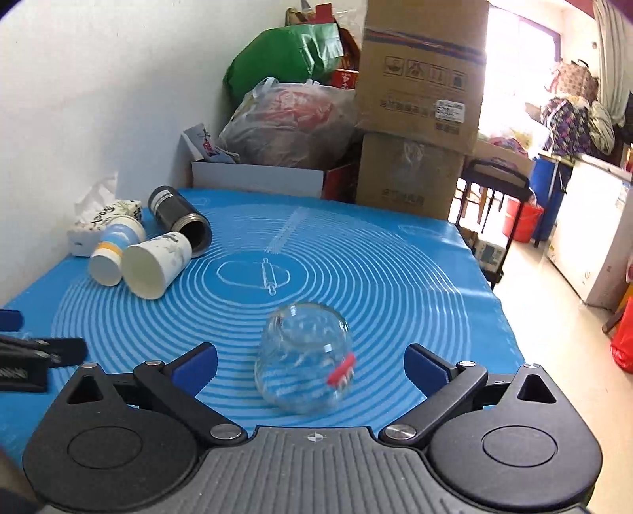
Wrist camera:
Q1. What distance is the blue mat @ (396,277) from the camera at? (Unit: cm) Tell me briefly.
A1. Close to 39.7 centimetres.

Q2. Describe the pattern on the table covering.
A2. It has pale concentric rings on a blue background.

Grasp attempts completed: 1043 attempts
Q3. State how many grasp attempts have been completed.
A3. 1043 attempts

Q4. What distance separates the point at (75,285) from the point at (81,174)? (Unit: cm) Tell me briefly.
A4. roughly 22.3 centimetres

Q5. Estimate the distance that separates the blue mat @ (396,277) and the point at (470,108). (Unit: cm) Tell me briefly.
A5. Looks like 38.6 centimetres.

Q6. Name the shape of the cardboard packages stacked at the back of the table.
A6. Rectangular boxes

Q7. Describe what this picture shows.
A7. A gripper faces a blue-covered table holding a clear glass container, two paper cups and a dark tumbler, with bags and cardboard boxes piled behind them.

